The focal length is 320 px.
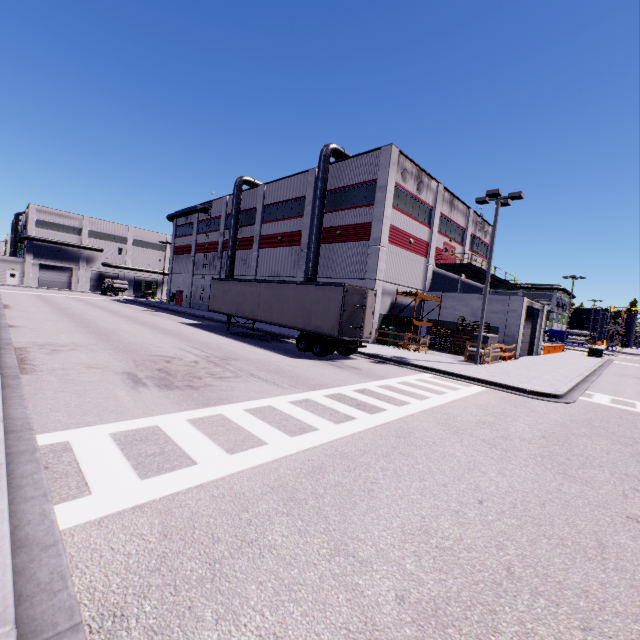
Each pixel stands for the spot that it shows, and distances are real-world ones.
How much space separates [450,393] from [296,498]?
920cm

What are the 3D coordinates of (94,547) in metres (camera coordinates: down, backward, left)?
(2.36, -3.31, 2.34)

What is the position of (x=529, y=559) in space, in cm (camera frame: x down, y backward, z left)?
(288, -385, -252)

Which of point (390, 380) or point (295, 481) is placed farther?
point (390, 380)

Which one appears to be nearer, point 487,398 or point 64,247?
point 487,398

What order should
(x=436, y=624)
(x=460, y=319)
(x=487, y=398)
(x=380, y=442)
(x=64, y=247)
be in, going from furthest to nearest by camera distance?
(x=64, y=247) → (x=460, y=319) → (x=487, y=398) → (x=380, y=442) → (x=436, y=624)

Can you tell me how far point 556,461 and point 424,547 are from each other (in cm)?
486

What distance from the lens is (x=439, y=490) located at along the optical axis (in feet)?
17.0

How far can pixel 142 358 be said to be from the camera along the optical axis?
12.1 metres

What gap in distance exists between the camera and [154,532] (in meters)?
3.61

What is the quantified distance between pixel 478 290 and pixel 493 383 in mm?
29566

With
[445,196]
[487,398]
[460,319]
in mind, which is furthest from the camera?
[445,196]

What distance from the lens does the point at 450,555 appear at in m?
3.77

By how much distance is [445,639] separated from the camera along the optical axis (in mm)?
2771

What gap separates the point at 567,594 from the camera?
3.40 metres

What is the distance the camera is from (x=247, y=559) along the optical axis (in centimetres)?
338

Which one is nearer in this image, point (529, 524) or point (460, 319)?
point (529, 524)

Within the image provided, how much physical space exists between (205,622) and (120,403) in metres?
5.93

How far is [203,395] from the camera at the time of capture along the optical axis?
8578 mm

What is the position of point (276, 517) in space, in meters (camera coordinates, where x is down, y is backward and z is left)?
(2.52, -4.09, 0.56)

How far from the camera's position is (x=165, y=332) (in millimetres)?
19875

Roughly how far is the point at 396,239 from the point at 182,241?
37026 mm

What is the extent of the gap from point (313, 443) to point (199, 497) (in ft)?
8.40
